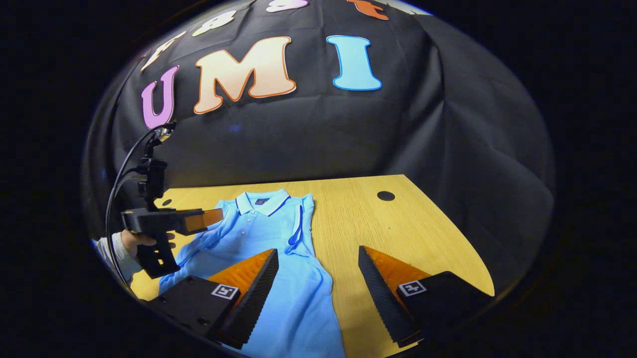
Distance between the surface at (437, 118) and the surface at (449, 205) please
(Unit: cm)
Around 52.1cm
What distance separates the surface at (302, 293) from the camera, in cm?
Around 18.6cm
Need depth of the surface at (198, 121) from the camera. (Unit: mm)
Around 398mm
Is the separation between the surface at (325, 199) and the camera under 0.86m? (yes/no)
Yes
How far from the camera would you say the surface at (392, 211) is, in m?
Around 0.369m
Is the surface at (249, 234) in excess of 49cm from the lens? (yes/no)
No
